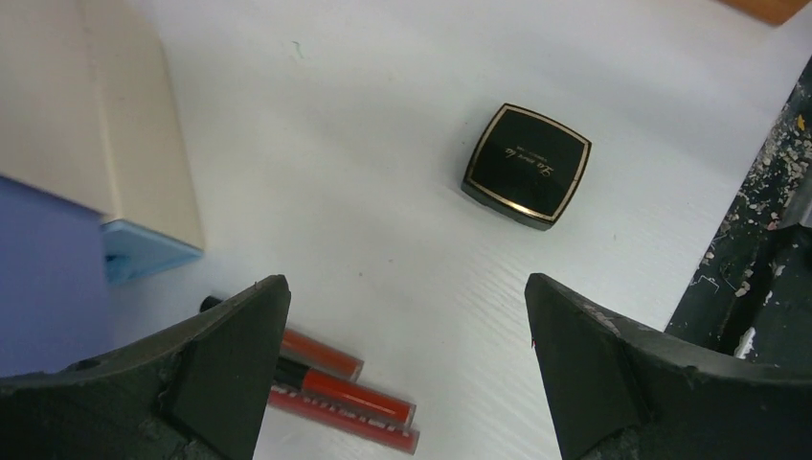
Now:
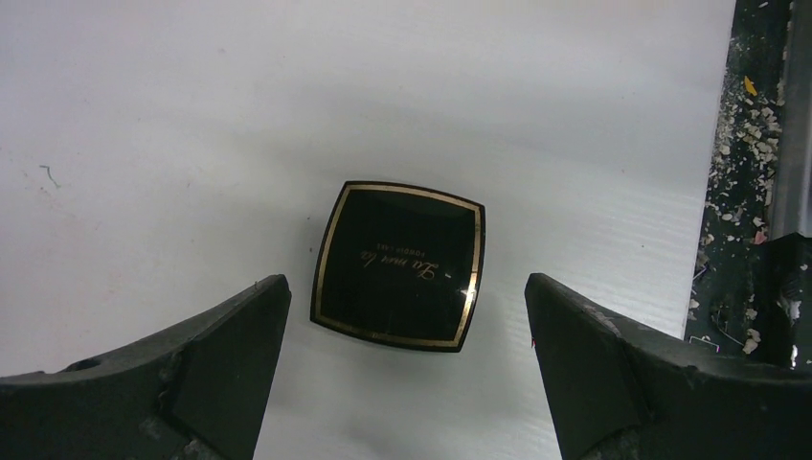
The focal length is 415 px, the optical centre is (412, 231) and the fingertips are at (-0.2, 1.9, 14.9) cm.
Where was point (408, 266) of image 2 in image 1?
[534, 164]
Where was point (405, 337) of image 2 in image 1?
[521, 206]
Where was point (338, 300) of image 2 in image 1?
[484, 172]
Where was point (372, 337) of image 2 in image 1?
[499, 200]
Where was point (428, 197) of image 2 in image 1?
[557, 128]
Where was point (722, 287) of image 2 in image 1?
[734, 251]
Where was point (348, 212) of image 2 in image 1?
[502, 121]
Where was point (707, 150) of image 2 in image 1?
[752, 156]
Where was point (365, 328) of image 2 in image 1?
[497, 193]
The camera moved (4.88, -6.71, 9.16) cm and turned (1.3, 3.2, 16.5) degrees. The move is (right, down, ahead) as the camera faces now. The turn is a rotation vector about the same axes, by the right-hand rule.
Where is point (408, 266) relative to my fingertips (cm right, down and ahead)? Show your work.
In image 1: (534, 164)
Lens distortion: small
Without the rotation = (534, 164) rotated by (-1.3, -3.2, -16.5) degrees = (487, 146)
Disparity in y = 146 - 266 = -120 px
Pixels from centre = 146 - 231 = -85 px
Depth = (focal length · move down - pixels from centre · move ahead) / disparity = (415 · (-6.71) - (-85) · 9.16) / (-120) = (-2784.65 - (-778.6)) / (-120) = -2006.05 / (-120) = 16.7 cm
Right of the camera = (x - centre x) · depth / focal length = (408 - 412) · 16.7 / 415 = -0.2 cm
Down from the camera = (y - centre y) · depth / focal length = (266 - 231) · 16.7 / 415 = 1.4 cm
From the fingertips = (right, down, depth) - fingertips = (-0.2, 1.4, 16.7) - (-0.2, 1.9, 14.9) = (0.0, -0.5, 1.8) cm
Would closing now pinch that exact spot? maybe
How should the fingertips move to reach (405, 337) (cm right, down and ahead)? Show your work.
In image 1: (521, 206)
Lens distortion: small
Without the rotation = (521, 206) rotated by (-1.3, -3.2, -16.5) degrees = (487, 189)
Disparity in y = 189 - 337 = -148 px
Pixels from centre = 189 - 231 = -42 px
Depth = (focal length · move down - pixels from centre · move ahead) / disparity = (415 · (-6.71) - (-42) · 9.16) / (-148) = (-2784.65 - (-384.72)) / (-148) = -2399.93 / (-148) = 16.2 cm
Right of the camera = (x - centre x) · depth / focal length = (405 - 412) · 16.2 / 415 = -0.3 cm
Down from the camera = (y - centre y) · depth / focal length = (337 - 231) · 16.2 / 415 = 4.1 cm
From the fingertips = (right, down, depth) - fingertips = (-0.3, 4.1, 16.2) - (-0.2, 1.9, 14.9) = (-0.1, 2.2, 1.3) cm
Would closing now pinch that exact spot? no
